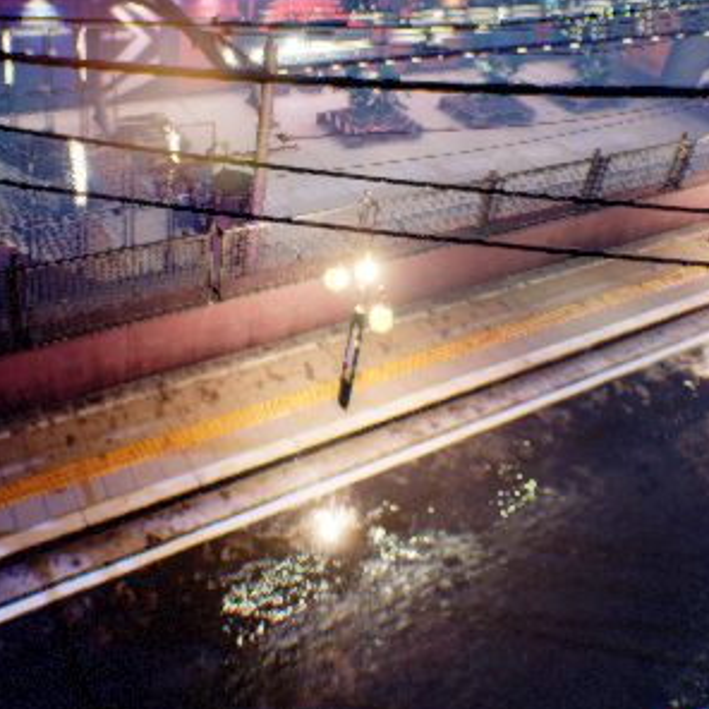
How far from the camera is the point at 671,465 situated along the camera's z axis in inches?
454

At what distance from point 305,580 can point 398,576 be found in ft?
3.55

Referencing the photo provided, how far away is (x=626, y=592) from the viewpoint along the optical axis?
32.2ft

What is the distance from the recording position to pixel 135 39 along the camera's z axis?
30069mm

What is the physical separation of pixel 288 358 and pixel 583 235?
6.62m

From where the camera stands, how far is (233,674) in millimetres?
8270

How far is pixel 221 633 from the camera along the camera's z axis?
28.0ft

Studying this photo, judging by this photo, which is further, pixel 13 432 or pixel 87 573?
pixel 13 432

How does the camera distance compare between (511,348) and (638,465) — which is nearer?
(638,465)

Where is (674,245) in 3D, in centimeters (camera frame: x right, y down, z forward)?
(651, -236, 1612)

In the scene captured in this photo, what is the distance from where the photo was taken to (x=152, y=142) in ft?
88.0

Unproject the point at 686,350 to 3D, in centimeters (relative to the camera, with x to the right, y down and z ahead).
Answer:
(557, -20, 1370)

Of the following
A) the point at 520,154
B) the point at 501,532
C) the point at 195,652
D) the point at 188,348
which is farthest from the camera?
the point at 520,154

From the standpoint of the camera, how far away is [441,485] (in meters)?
10.6

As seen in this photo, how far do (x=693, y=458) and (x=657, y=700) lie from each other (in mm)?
3870

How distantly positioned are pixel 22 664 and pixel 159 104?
28672mm

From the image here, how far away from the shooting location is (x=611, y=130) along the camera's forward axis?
1467 inches

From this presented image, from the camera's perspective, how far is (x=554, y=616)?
9.41 metres

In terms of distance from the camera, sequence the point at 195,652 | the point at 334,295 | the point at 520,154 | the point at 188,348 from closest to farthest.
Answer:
the point at 195,652 < the point at 188,348 < the point at 334,295 < the point at 520,154

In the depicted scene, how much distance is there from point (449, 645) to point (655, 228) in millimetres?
10519

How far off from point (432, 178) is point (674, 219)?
15.1 m

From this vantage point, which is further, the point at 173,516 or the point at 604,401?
the point at 604,401

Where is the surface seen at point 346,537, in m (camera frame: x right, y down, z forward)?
(-0.15, 2.06, 9.69)
